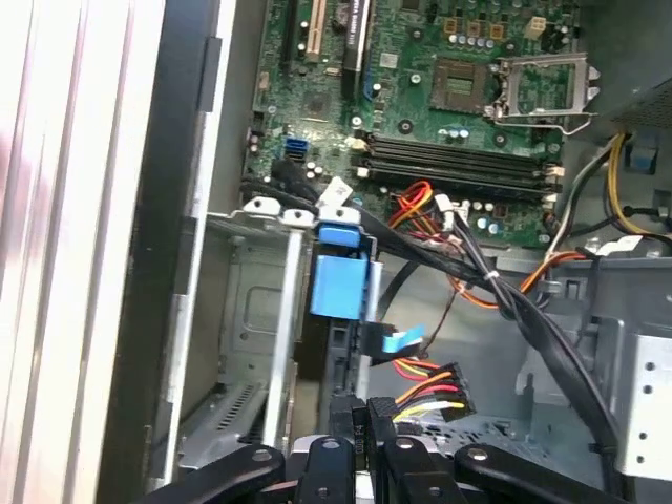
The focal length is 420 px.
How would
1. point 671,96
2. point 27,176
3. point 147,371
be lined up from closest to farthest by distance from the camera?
point 147,371 → point 671,96 → point 27,176

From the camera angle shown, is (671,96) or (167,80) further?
(671,96)

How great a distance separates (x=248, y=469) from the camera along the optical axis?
0.100 metres

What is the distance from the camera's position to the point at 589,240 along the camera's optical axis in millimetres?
334

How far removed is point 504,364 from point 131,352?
0.286 meters

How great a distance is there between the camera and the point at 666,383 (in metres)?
0.178

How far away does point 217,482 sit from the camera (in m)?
0.095

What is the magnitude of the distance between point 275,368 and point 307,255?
52 millimetres

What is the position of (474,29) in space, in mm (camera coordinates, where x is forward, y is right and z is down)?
(328, 112, -180)

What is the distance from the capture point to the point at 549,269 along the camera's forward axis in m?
0.305

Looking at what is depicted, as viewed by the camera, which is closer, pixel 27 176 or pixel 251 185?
pixel 251 185

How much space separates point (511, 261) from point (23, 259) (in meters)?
0.397

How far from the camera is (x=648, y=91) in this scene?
0.252 meters

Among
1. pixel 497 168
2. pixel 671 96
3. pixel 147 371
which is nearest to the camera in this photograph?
pixel 147 371

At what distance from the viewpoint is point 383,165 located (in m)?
0.317

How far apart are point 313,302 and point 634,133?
0.295 metres

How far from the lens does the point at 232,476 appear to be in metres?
0.097

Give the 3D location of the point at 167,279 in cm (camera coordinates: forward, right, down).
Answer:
(16.5, -6.6, 0.9)

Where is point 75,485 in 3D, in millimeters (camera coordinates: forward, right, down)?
(334, -210, 186)

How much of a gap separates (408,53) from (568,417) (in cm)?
29.3

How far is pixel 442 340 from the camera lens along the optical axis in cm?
33.9

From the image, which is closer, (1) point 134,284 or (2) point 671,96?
(1) point 134,284

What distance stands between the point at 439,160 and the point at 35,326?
13.83 inches
